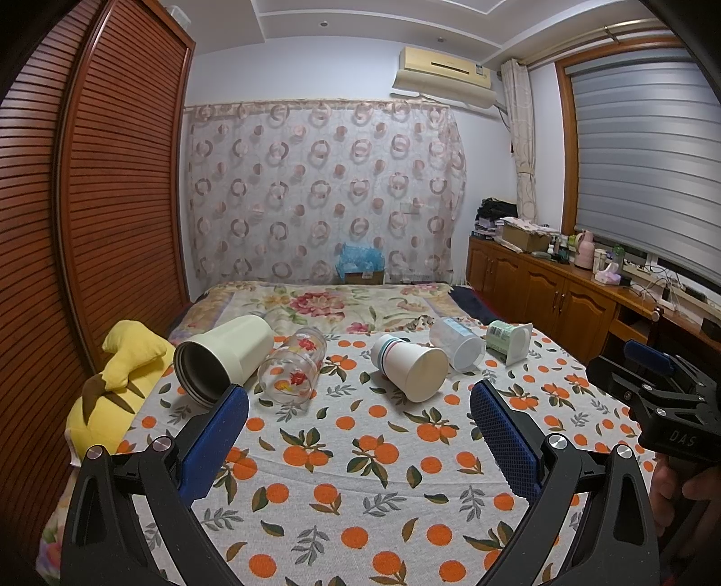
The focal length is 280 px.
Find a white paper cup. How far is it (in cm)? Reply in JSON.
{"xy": [417, 369], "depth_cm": 30.1}
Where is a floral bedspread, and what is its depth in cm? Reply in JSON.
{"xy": [341, 308], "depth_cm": 129.8}
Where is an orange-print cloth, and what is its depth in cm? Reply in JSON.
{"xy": [364, 485], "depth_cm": 21.3}
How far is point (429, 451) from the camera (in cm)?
24.9
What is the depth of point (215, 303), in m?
1.167
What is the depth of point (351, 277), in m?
2.083
